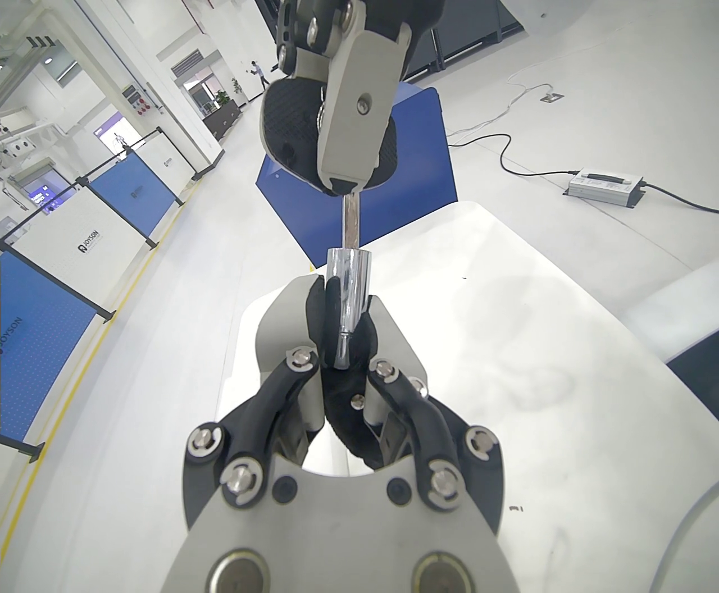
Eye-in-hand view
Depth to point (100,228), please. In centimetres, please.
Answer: 327.4 centimetres.
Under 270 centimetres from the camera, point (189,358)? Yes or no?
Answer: Yes.
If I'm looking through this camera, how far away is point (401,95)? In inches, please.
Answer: 21.6 inches.
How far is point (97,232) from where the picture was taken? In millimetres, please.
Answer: 3213 millimetres.
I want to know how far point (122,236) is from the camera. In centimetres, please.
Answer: 353.1 centimetres.
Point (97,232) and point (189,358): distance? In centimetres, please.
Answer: 283.8 centimetres.
